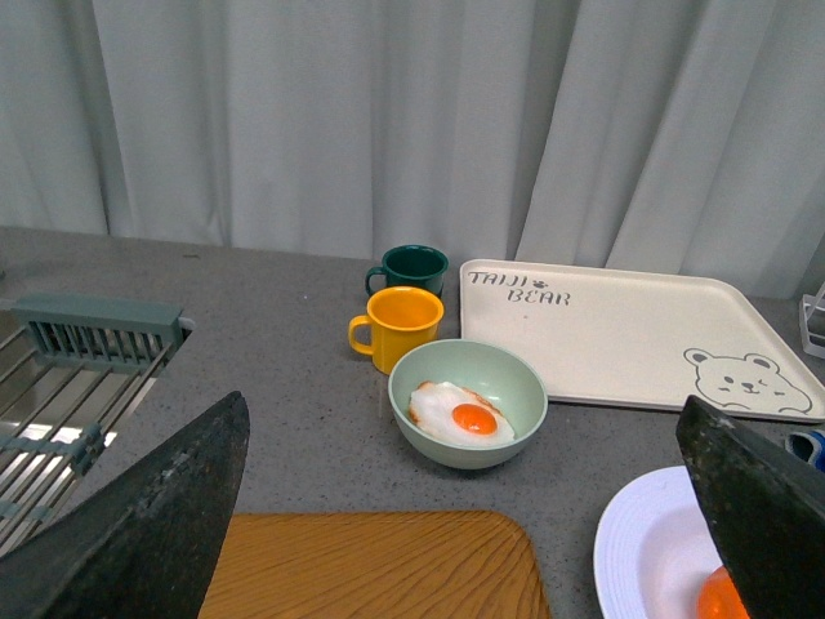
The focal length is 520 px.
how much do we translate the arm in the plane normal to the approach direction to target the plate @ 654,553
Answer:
0.16 m to the right and 0.26 m down
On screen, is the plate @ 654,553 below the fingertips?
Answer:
yes
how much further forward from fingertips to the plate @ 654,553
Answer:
roughly 0.15 m
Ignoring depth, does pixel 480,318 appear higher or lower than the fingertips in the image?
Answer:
higher
